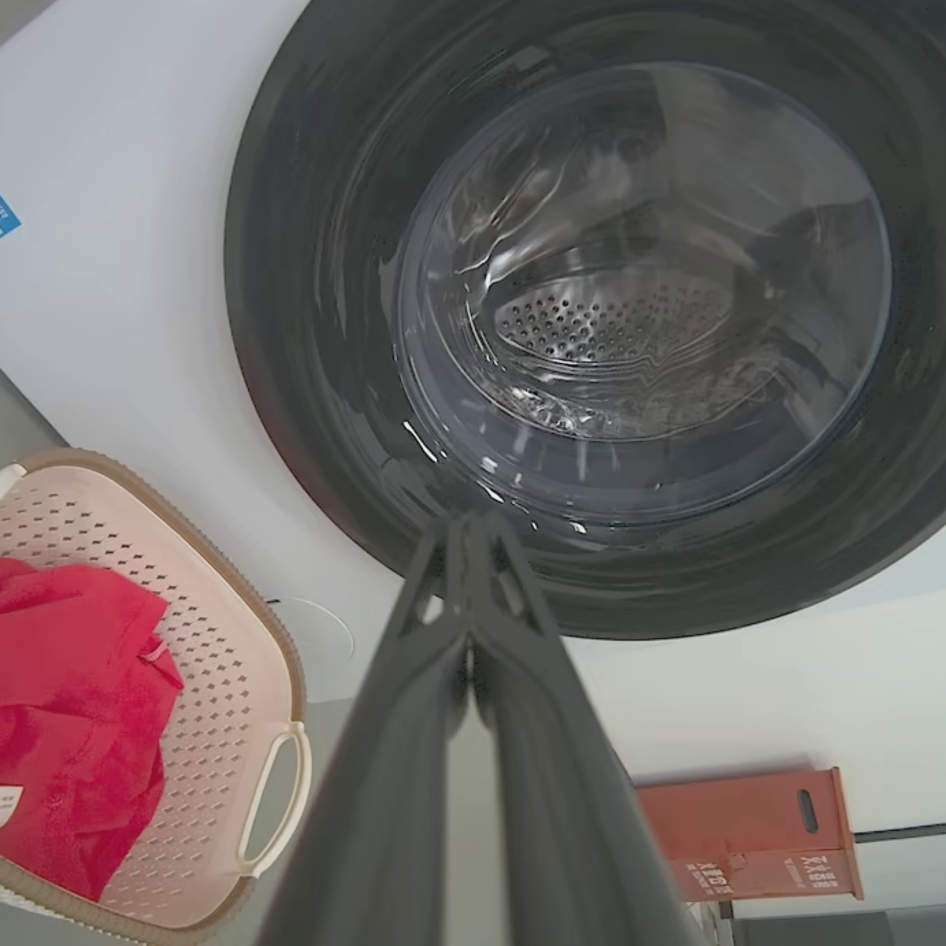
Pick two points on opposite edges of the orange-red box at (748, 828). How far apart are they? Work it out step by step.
Real size ≈ 23.4 cm
Edges: (744, 778), (755, 896)
Size in the image = √((755 − 744)² + (896 − 778)²) = 119 px
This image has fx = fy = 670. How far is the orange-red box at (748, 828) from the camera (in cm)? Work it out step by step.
Distance = focal length × real size / size in the image = 670 × 23.4 / 119 = 131.7 cm
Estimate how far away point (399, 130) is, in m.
0.36
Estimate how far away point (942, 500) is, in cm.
40.7
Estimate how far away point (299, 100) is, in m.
0.34
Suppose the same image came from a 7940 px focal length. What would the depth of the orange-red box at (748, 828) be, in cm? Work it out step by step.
Distance = focal length × real size / size in the image = 7940 × 23.4 / 119 = 1561.3 cm
